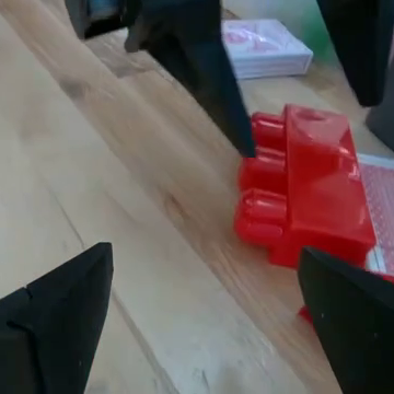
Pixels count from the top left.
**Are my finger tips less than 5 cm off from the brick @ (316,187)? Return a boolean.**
false

